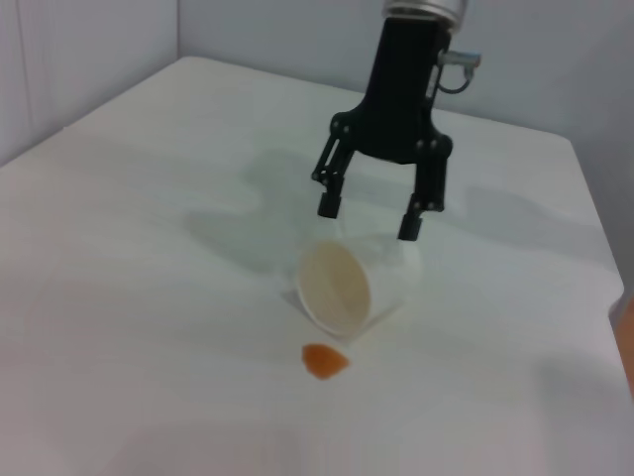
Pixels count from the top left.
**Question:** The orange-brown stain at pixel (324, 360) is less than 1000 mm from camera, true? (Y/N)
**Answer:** Y

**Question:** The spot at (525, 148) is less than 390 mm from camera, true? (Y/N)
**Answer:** N

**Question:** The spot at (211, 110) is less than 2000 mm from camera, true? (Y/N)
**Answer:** Y

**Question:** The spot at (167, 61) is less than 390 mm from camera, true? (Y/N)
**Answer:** N

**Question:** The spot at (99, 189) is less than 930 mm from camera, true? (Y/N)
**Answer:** Y

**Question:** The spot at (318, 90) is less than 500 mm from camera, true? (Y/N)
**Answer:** N

